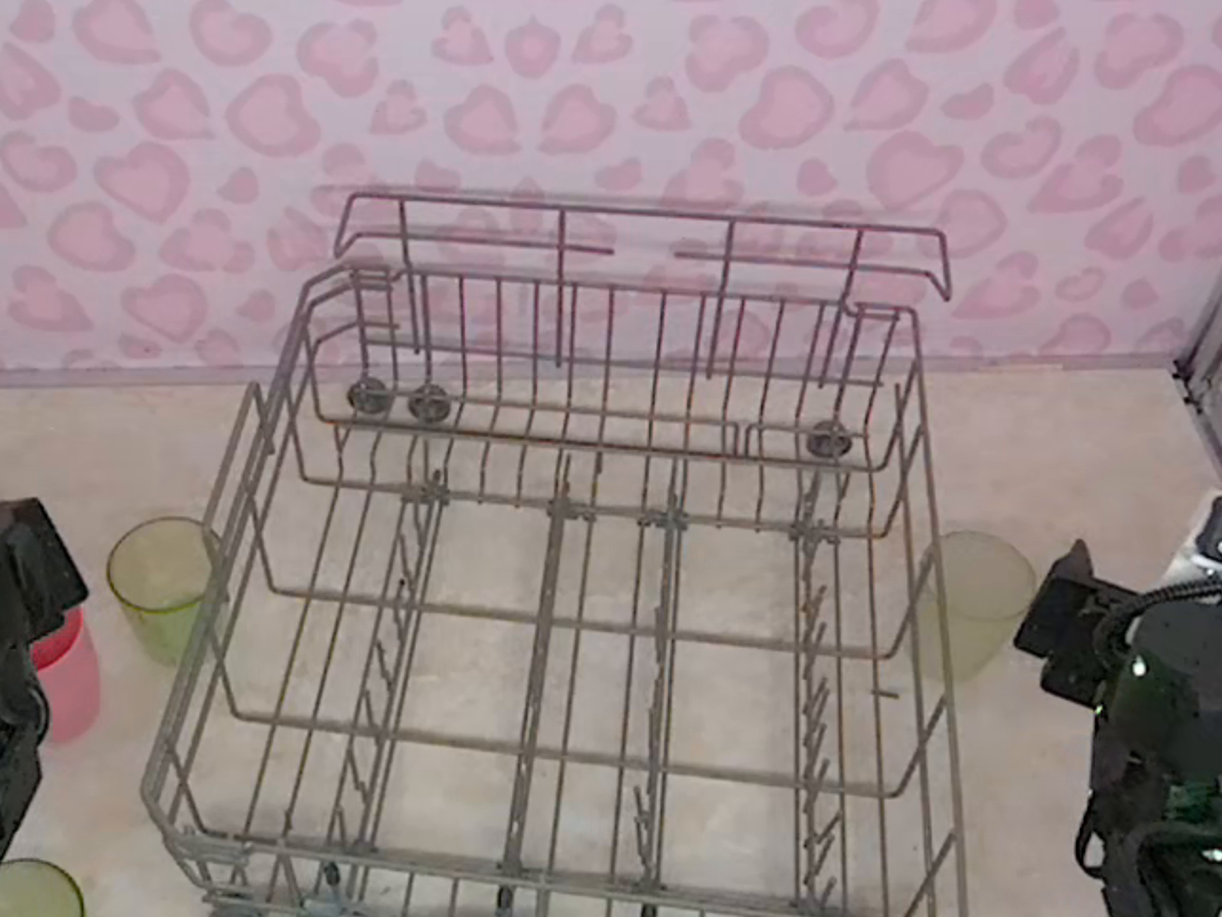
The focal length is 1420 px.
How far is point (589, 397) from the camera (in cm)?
117.0
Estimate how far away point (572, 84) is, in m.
1.055
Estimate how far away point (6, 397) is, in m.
1.225
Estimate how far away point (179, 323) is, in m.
1.223
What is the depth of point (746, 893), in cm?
92.9
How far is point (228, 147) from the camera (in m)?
1.093
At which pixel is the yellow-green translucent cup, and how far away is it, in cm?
(164, 610), 98.0 cm
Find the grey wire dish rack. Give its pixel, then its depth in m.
(560, 572), 1.052 m
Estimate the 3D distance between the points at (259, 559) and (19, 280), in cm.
36.6
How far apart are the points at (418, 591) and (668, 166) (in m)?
0.387
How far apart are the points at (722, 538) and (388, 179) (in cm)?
38.3
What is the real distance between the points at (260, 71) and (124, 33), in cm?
10.0
